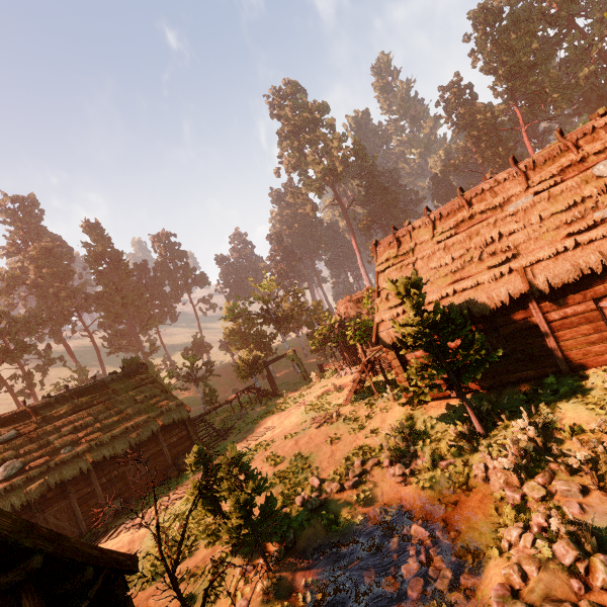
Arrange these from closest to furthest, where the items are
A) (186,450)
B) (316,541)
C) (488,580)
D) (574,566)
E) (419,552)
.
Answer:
(574,566) < (488,580) < (419,552) < (316,541) < (186,450)

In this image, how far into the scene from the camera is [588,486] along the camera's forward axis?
729 centimetres

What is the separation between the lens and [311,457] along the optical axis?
49.2ft

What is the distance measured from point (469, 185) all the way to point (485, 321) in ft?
210

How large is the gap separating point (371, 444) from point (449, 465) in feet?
12.2

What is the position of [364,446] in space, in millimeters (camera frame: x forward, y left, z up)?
(13906, -2641, -6174)

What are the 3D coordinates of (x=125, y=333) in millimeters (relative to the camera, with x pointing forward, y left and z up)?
(55726, 30466, -5128)

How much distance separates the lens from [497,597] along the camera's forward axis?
6.02m

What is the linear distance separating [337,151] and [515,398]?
58.8 m

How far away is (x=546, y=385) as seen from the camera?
11140 mm

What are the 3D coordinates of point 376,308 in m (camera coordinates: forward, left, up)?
(15.82, -3.59, -0.22)

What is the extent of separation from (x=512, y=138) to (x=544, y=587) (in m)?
75.2

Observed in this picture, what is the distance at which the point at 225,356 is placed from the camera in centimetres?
7748

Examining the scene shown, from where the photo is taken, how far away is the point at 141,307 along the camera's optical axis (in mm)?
60221

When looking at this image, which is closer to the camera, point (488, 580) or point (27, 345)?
point (488, 580)

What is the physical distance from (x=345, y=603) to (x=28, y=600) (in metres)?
7.15

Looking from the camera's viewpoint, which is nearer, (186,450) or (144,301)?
(186,450)

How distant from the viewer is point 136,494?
19133mm

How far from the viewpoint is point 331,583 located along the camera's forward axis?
8.98 m

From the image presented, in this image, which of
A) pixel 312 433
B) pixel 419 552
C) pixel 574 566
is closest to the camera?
pixel 574 566

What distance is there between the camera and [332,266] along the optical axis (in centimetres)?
7902

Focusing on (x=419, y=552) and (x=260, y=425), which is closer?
(x=419, y=552)

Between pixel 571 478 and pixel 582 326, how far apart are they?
5107 millimetres
